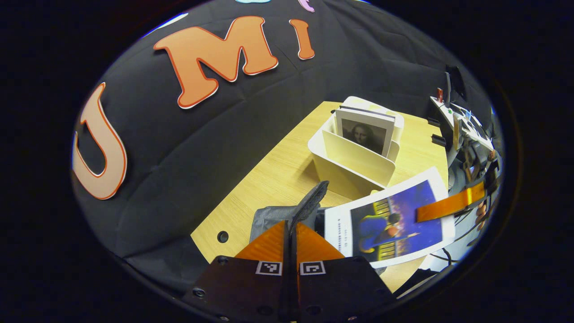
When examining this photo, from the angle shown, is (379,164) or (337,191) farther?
(337,191)

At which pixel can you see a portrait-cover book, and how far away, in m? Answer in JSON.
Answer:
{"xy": [365, 134], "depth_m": 0.346}

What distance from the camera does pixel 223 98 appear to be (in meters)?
0.358

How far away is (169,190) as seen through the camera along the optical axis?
343mm

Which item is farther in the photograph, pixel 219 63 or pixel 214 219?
pixel 214 219

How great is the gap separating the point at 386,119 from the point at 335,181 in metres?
0.242

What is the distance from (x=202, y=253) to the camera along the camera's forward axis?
1.325 feet

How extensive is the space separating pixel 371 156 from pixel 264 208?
0.381 metres

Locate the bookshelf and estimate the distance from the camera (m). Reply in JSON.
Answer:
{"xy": [354, 166], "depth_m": 0.422}

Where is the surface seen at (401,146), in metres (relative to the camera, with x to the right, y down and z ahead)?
(0.501, -0.089, 0.474)

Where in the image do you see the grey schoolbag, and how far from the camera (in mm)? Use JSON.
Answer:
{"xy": [269, 218], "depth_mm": 422}

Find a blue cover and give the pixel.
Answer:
(389,219)

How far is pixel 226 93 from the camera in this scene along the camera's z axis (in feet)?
1.169

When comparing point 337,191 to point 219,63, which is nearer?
point 219,63

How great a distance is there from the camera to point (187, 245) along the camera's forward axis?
1.473 feet

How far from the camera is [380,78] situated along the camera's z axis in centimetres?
77.1

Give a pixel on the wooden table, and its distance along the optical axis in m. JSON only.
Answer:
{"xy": [278, 171], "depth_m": 0.590}

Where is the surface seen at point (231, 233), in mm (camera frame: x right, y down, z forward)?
(-206, 289, 451)

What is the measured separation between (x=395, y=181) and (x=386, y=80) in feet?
3.350

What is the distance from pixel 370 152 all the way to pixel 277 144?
45.5 cm

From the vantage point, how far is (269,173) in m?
0.594

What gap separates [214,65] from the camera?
26.7 centimetres
